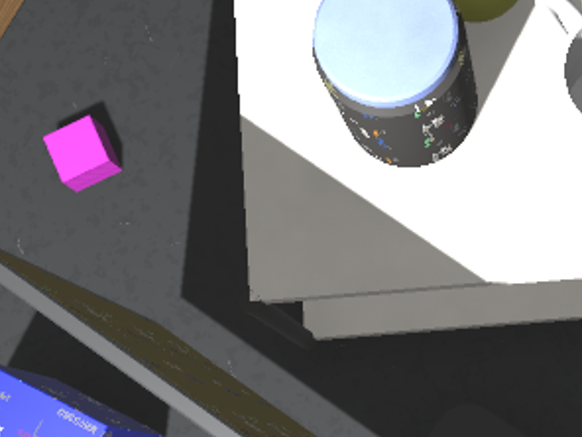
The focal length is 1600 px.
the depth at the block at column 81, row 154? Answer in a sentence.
As far as I can tell, the block at column 81, row 154 is 114.6 centimetres from the camera.
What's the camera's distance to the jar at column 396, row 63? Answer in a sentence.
The z-distance from the camera to the jar at column 396, row 63 is 77.8 centimetres.
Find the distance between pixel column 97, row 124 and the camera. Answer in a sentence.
The estimated depth of pixel column 97, row 124 from the camera is 116.4 centimetres.
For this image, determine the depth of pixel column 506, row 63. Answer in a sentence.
The distance between the lens and pixel column 506, row 63 is 92.0 centimetres.
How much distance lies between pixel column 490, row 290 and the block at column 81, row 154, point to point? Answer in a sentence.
The actual distance between pixel column 490, row 290 and the block at column 81, row 154 is close to 30.4 centimetres.
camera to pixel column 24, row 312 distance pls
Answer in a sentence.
Looking through the camera, pixel column 24, row 312 is about 117.1 centimetres away.
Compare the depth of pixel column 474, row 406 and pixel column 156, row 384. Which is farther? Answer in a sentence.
Of pixel column 474, row 406 and pixel column 156, row 384, the one with the larger depth is pixel column 474, row 406.
